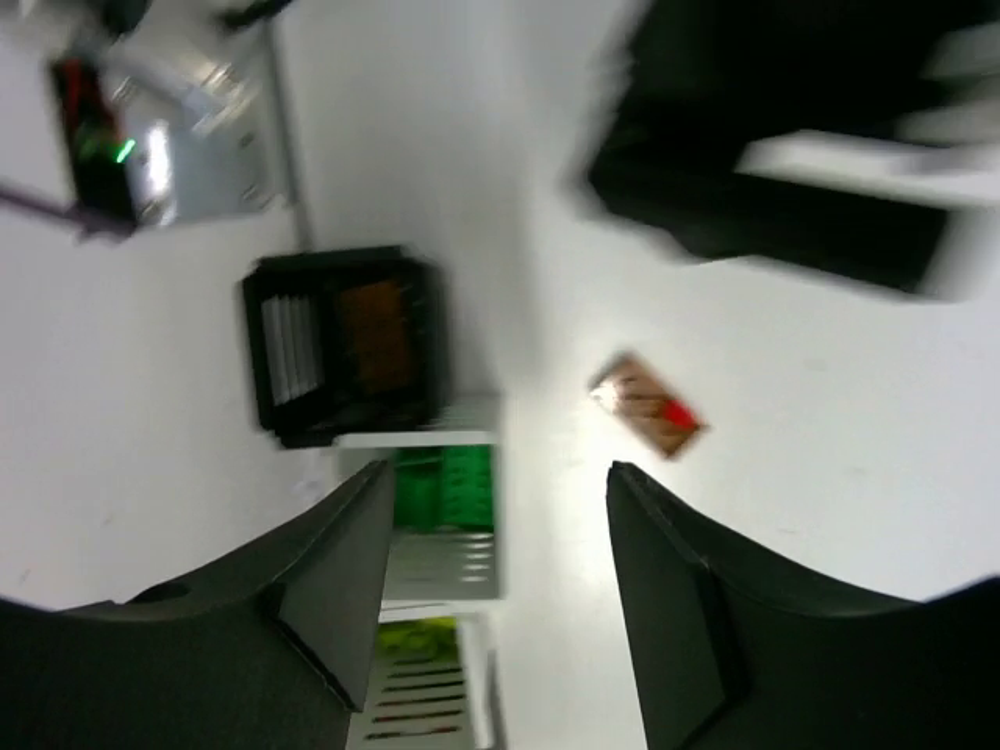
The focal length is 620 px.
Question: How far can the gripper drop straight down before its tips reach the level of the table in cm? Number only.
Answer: 22.5

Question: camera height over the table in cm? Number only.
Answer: 36.9

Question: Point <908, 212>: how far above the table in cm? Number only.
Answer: 22.5

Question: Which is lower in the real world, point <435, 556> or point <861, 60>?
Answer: point <435, 556>

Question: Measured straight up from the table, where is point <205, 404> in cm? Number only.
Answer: 0.0

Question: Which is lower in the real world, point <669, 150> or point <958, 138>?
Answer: point <669, 150>

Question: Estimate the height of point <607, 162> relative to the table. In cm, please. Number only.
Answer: 18.7

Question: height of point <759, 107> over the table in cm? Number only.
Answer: 22.0

